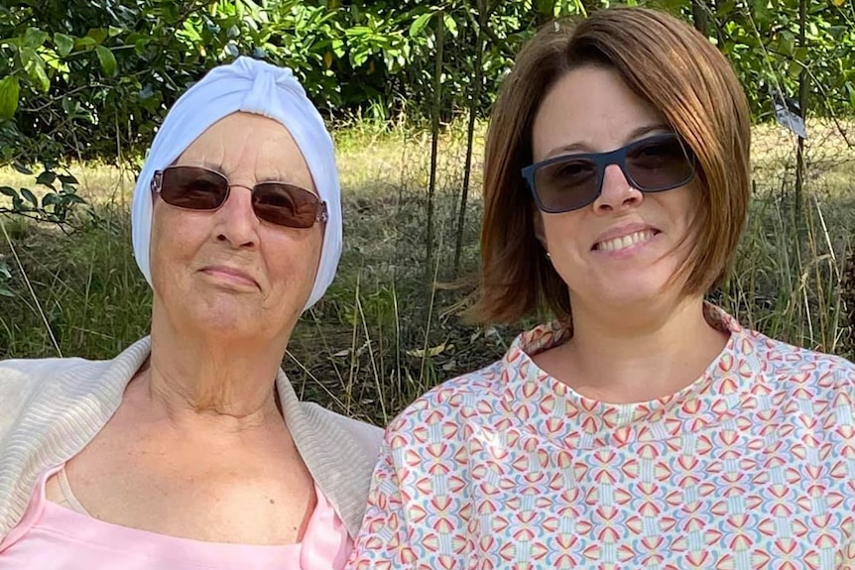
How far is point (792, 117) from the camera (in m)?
2.90
